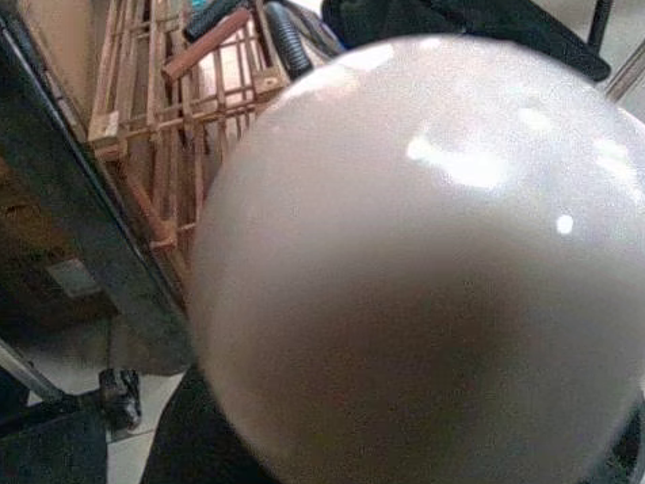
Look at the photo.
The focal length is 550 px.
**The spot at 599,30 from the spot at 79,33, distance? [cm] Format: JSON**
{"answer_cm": 99.8}

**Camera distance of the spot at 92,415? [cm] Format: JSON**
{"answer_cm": 86.1}

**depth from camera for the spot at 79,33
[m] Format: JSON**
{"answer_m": 0.824}

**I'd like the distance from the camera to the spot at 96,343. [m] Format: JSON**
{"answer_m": 1.022}

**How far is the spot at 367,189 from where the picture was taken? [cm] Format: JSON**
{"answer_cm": 5.2}

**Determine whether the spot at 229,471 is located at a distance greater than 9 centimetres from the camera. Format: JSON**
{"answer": false}

